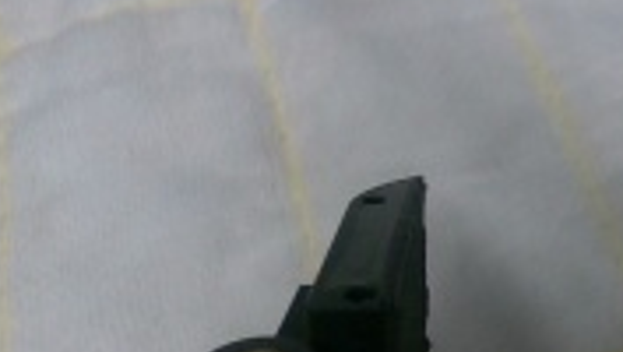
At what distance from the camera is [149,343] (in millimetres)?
123

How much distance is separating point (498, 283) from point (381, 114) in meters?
0.04

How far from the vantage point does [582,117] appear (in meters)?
0.13

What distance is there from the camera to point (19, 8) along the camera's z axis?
0.16 m

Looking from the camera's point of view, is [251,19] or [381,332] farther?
[251,19]

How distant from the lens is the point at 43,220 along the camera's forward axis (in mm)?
137

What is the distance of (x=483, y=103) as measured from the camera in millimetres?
133

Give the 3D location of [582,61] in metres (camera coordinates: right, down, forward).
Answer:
(0.049, -0.021, 0.135)

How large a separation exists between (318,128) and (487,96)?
3.0 centimetres

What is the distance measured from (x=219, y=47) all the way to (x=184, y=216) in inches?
1.33

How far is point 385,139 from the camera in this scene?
133 millimetres

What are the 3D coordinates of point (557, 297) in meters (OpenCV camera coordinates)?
(0.039, 0.019, 0.116)

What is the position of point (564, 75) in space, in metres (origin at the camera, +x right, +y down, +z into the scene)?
(0.046, -0.018, 0.134)

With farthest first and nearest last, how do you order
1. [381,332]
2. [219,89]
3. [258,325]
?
1. [219,89]
2. [258,325]
3. [381,332]

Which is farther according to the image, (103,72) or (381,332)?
(103,72)

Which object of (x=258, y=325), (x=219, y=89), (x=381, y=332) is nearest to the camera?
(x=381, y=332)

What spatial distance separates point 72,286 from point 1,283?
11 millimetres

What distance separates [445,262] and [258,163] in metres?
0.04

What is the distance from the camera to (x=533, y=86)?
134 millimetres

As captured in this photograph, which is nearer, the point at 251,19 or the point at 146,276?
the point at 146,276

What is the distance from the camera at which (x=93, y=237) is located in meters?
0.13

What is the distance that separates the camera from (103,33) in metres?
0.15
